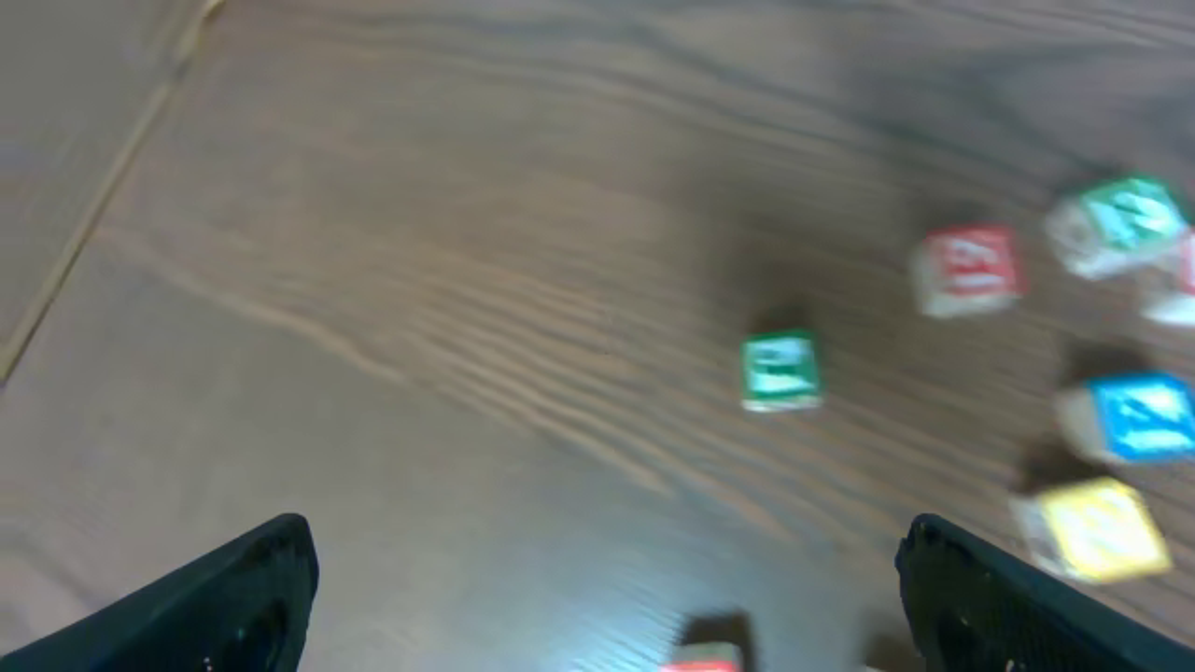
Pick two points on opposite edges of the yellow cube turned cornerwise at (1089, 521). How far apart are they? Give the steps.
Actual size: about 3.5 cm
Edge pixels: (1081, 484), (1102, 581)
Size in pixels = sqrt((1102 - 1081)^2 + (581 - 484)^2) = 99 px
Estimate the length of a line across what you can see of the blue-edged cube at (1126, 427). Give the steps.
Actual size: about 3.3 cm
Edge pixels: (1121, 375), (1131, 462)
Size in pixels = sqrt((1131 - 1121)^2 + (462 - 375)^2) = 88 px
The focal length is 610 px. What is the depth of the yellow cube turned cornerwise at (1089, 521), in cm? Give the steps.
Depth = focal length * actual size / size in pixels = 610 * 3.5 / 99 = 21.6 cm
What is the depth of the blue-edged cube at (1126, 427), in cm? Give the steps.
Depth = focal length * actual size / size in pixels = 610 * 3.3 / 88 = 22.9 cm
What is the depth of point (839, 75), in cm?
32.7
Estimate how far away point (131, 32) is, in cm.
47.9
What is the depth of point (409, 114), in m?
0.39
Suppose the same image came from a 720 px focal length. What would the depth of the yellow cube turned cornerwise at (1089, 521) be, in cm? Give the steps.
Depth = focal length * actual size / size in pixels = 720 * 3.5 / 99 = 25.5 cm
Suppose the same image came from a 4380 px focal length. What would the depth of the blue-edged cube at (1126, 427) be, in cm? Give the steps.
Depth = focal length * actual size / size in pixels = 4380 * 3.3 / 88 = 164.2 cm
